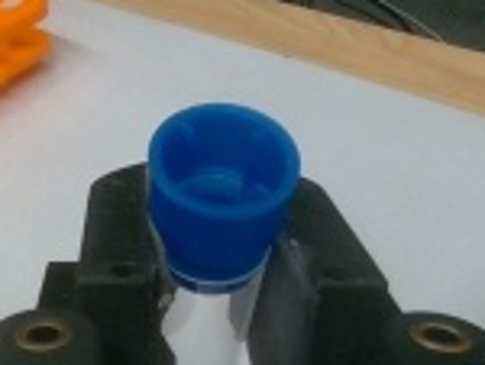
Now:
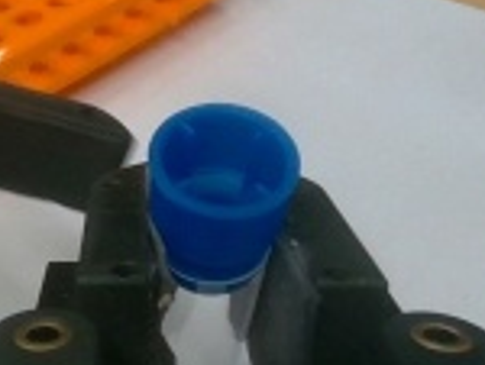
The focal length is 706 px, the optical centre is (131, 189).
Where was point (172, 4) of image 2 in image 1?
[1, 65]
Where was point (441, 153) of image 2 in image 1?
hidden
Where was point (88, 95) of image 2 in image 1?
out of view
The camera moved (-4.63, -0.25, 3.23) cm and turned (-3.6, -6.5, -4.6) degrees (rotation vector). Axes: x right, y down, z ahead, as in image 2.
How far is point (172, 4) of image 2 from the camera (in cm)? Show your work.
In image 1: (1, 65)
Lens distortion: small
Corrected for the turn = (1, 65) rotated by (3.6, 6.5, 4.6) degrees = (93, 14)
Shift in x = 93 − 172 = -79 px
Pixels from centre = 93 − 131 = -38 px
Depth = (focal length × move right − pixels from centre × move ahead) / shift = (706 × (-4.63) − (-38) × 3.23) / (-79) = (-3268.78 − (-122.74)) / (-79) = -3146.04 / (-79) = 39.8 cm
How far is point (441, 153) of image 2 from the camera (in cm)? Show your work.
In image 1: hidden, so can't triangulate
Depth ≈ 31.3 cm
